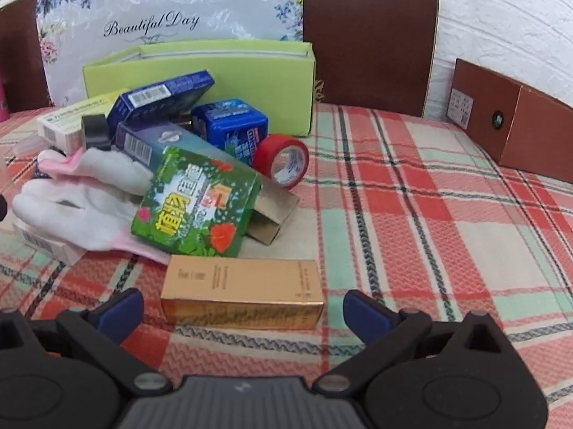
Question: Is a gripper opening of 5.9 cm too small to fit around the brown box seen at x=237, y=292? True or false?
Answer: False.

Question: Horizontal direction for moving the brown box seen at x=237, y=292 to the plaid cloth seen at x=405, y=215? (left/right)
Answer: Right.

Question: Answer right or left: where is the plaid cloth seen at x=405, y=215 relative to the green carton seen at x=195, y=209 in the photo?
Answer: Right.

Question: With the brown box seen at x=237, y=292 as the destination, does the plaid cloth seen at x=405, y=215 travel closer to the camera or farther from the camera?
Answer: Closer.

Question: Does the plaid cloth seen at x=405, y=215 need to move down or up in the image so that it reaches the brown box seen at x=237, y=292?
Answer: Down.

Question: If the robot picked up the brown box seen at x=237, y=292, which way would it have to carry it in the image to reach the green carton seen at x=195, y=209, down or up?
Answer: Up.

